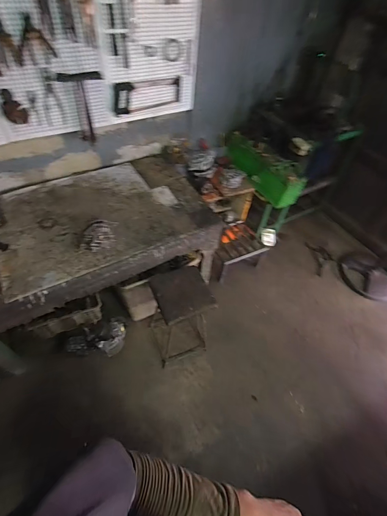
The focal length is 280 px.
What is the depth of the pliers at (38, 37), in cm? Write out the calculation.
Edges: (23, 13), (23, 65)
Physical size across the view ≈ 20.4 cm
Apparent size = 65 − 13 = 52 px
Depth = focal length × physical size ÷ apparent size = 280 × 20.4 ÷ 52 = 109.8 cm
